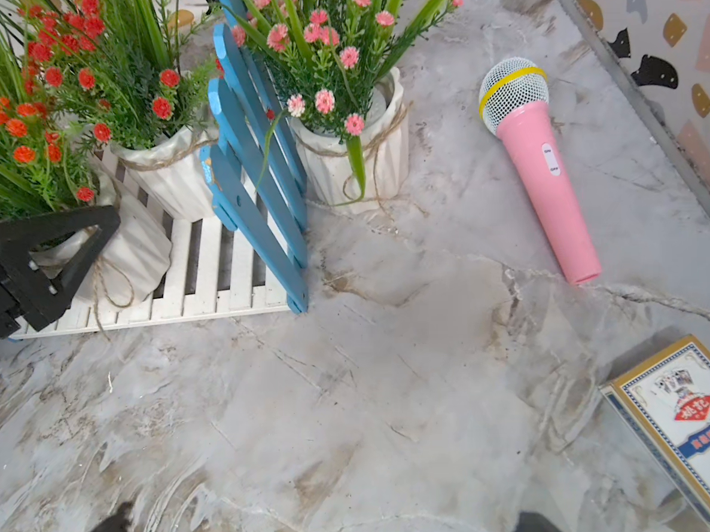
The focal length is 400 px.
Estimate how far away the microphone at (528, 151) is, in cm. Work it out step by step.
True size ≈ 16.0 cm
Opposite edges: (503, 61), (564, 275)
Size in pixels = √((564 − 503)² + (275 − 61)²) = 223 px
Depth = focal length × true size / size in pixels = 400 × 16.0 / 223 = 28.7 cm
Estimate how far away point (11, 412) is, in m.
0.360
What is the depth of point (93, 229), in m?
0.279
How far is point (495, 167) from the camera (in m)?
0.337
